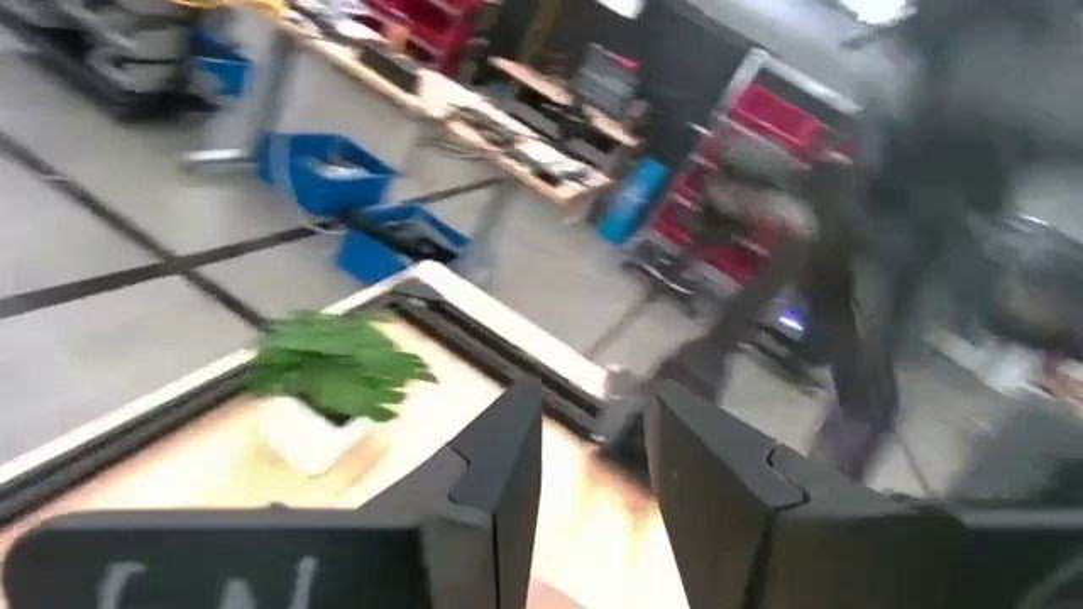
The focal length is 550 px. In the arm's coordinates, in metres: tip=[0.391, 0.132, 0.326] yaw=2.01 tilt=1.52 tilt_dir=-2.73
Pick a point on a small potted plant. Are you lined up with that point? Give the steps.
Small potted plant: pixel (337, 364)
Spot straight below the gripper: below the image
Error right in the image ≈ -0.083 m
Error up in the image ≈ 0.258 m
Image right, in the arm's axes = (cos(yaw), sin(yaw)) = (cos(2.01), sin(2.01)) = (-0.425, 0.905)
Image up, in the arm's axes = (-sin(yaw), cos(yaw)) = (-0.905, -0.425)
Move = error right × image right + error up × image up = -0.083 × (-0.425, 0.905) + 0.258 × (-0.905, -0.425) = (-0.198, -0.185) m
Target = tip + move = (0.391, 0.132) + (-0.198, -0.185) = (0.193, -0.053) m
Length of the move = √((-0.198)² + (-0.185)²) = 0.271 m
Lined up (within 0.02 m)? 0.271 ≥ 0.02, so no
